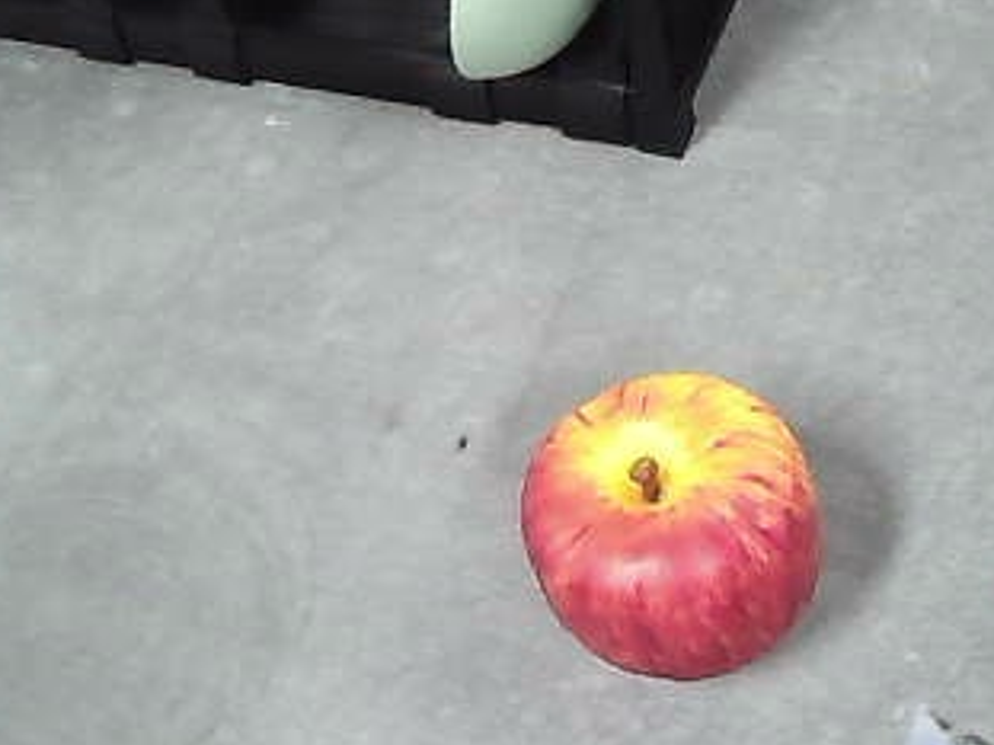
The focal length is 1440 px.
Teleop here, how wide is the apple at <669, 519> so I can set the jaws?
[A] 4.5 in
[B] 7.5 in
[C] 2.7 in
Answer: [C] 2.7 in
